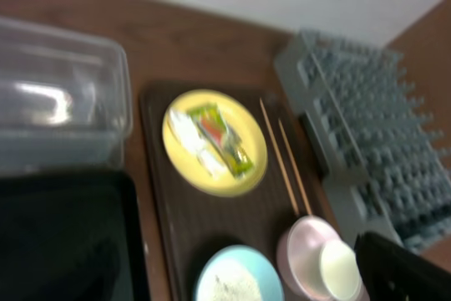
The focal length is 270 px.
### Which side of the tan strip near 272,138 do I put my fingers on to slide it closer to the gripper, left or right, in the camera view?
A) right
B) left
A)

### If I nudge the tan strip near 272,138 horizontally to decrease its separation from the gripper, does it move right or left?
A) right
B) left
B)

